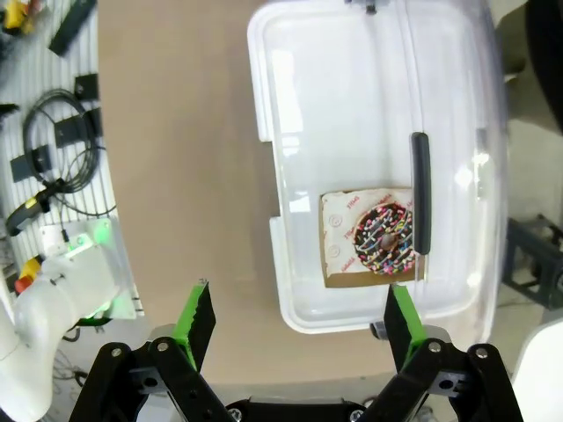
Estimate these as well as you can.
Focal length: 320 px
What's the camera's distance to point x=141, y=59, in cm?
Approximately 39.2 centimetres
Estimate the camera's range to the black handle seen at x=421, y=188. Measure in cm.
Approximately 22.1 centimetres
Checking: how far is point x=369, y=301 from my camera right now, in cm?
Approximately 43.9 centimetres
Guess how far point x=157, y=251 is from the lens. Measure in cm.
Approximately 46.2 centimetres
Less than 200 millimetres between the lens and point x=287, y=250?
No
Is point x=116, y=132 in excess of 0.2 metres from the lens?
Yes
